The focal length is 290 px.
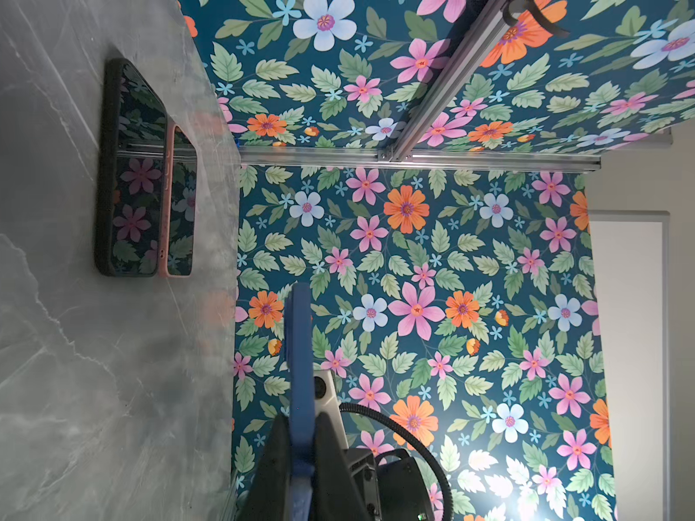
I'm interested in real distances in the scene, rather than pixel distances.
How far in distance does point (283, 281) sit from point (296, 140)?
0.320 m

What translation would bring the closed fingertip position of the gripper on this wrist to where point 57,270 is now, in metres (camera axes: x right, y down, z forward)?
(-0.152, -0.047, 0.052)

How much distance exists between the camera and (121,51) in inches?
7.93

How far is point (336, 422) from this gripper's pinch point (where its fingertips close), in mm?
205

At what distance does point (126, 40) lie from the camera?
0.676 ft

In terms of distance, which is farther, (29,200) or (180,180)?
(180,180)

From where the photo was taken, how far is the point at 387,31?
1.375ft

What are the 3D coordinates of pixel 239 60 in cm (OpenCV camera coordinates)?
(-17.0, -28.9, 43.1)

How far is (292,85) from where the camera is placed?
49.8 cm

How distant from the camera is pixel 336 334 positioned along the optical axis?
72.1 cm

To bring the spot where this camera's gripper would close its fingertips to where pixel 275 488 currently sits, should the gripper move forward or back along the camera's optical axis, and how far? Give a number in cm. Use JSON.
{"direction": "back", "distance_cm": 3.3}

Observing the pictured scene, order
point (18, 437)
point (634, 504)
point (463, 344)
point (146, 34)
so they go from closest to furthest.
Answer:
point (18, 437) < point (146, 34) < point (463, 344) < point (634, 504)

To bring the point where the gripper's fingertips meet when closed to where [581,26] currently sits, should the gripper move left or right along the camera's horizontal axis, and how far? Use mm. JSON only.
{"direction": "right", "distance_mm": 320}

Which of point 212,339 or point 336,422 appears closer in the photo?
point 336,422

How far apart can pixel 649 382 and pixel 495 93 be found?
0.908 m

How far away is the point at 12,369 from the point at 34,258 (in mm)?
52

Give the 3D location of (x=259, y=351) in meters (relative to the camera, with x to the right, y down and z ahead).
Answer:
(-0.220, 0.210, 0.689)

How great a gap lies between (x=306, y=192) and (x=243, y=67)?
0.322m

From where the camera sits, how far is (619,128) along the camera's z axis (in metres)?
0.734

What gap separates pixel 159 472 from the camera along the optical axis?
27.5cm

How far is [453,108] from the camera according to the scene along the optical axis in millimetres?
595

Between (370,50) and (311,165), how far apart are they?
0.325 m

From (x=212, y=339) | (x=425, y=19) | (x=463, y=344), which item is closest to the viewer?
(x=425, y=19)

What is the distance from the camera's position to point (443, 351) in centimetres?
76.2

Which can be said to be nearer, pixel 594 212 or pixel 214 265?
pixel 214 265

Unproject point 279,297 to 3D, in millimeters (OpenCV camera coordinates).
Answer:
(-176, 87, 706)

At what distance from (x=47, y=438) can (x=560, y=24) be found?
2.149 ft
